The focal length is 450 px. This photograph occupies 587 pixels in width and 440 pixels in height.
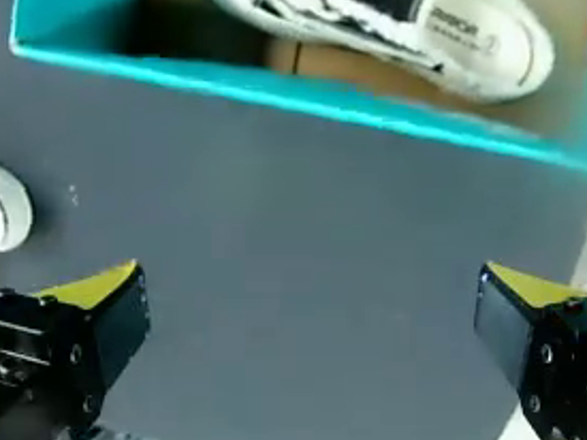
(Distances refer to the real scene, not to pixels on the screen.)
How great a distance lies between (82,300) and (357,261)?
296 millimetres

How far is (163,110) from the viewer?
13.52 inches

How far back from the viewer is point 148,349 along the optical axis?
402 millimetres

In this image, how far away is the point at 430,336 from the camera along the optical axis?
15.10 inches

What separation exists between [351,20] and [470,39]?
10.2 centimetres

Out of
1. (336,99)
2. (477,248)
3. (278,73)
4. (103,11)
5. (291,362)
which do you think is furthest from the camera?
(291,362)

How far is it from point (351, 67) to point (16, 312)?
0.301 m

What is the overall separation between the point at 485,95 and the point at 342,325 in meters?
0.222

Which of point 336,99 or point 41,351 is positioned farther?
point 336,99

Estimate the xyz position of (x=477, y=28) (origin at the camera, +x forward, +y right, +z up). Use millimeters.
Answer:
(283, 132, 132)

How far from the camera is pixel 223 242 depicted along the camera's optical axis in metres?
0.369

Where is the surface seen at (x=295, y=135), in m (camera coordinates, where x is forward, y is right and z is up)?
(0.342, 0.001, 0.065)

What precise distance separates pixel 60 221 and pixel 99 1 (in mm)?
204

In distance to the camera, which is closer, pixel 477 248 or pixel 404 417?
pixel 477 248

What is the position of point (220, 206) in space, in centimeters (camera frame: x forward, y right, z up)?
(36.1, -5.8, 1.0)

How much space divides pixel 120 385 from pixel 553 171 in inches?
17.81

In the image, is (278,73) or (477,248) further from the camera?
(477,248)

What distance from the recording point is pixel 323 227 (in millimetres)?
361

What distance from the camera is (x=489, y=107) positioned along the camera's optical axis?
1.057ft

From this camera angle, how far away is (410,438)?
1.374ft

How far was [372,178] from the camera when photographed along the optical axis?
0.348m

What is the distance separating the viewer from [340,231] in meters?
0.361

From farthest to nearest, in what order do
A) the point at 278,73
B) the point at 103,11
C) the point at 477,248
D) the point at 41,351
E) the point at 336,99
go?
1. the point at 477,248
2. the point at 278,73
3. the point at 103,11
4. the point at 336,99
5. the point at 41,351
